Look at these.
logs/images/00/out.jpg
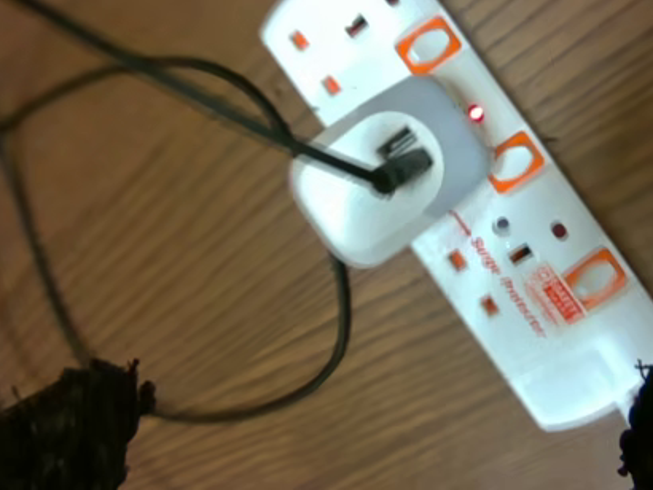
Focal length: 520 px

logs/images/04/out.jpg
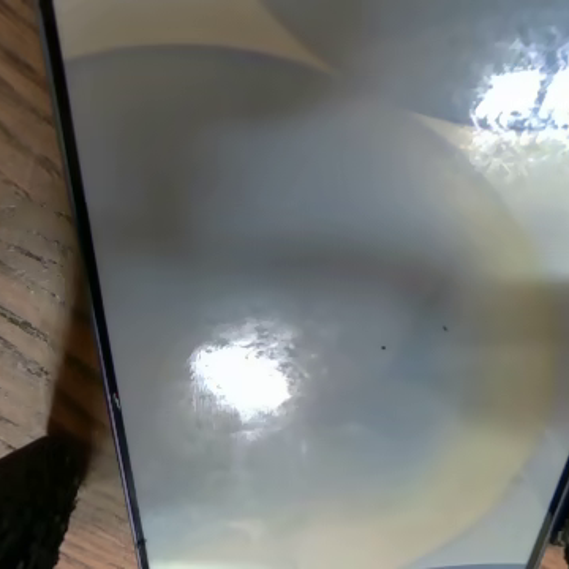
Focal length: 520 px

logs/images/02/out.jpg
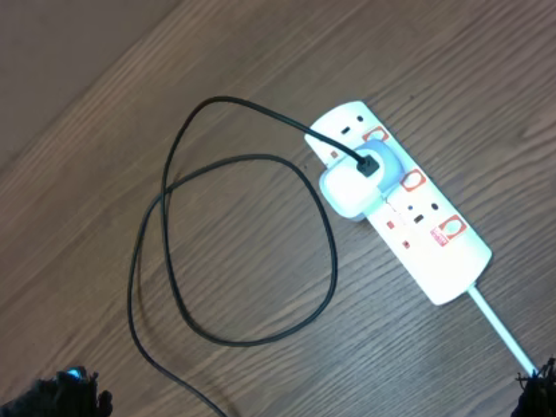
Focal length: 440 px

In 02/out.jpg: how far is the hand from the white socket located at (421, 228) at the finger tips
Around 301 millimeters

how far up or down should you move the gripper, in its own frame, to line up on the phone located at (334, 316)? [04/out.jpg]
Up 35 millimeters

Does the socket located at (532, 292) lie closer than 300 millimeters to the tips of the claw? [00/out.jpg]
Yes

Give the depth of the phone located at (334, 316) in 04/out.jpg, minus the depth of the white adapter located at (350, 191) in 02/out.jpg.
-298 millimeters

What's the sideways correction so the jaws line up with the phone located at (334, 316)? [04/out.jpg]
Right 3 millimeters

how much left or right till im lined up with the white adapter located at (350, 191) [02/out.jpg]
Right 33 millimeters

